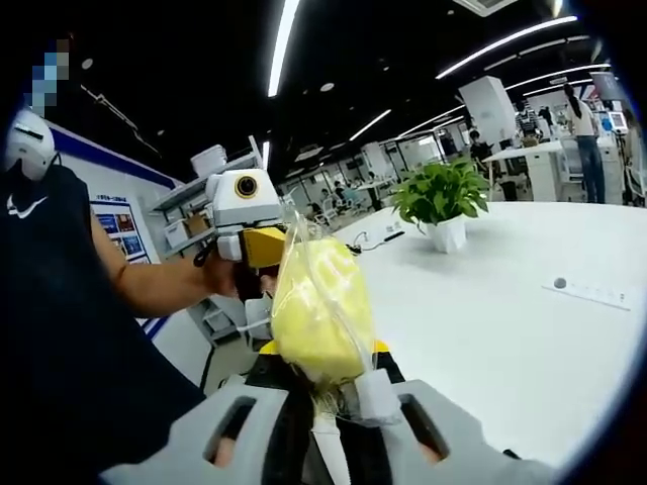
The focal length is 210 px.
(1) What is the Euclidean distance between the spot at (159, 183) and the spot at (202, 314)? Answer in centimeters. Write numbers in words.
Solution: two hundred three centimetres
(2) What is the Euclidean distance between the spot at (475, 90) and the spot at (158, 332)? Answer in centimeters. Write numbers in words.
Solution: seven hundred two centimetres
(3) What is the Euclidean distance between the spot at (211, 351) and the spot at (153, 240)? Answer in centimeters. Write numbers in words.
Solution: one hundred forty-nine centimetres
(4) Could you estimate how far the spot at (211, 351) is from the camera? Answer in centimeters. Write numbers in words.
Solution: two hundred nine centimetres
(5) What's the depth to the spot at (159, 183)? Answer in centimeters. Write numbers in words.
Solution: two hundred forty centimetres
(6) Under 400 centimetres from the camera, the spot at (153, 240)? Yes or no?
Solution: yes
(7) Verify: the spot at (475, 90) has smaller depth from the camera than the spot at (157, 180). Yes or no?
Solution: no
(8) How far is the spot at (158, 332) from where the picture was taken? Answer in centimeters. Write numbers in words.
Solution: one hundred thirty-five centimetres
